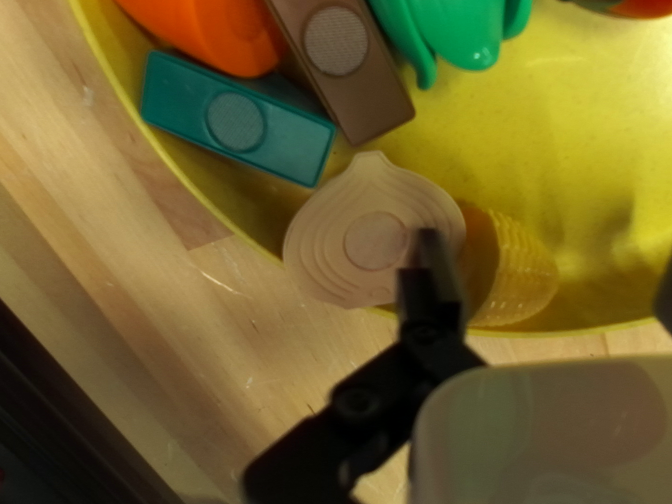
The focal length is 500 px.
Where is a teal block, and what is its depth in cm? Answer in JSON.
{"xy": [235, 122], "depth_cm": 13.1}
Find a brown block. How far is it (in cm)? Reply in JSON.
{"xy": [341, 70], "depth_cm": 12.2}
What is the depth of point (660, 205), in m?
0.17
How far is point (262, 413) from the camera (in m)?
0.24
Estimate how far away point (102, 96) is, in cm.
16.2
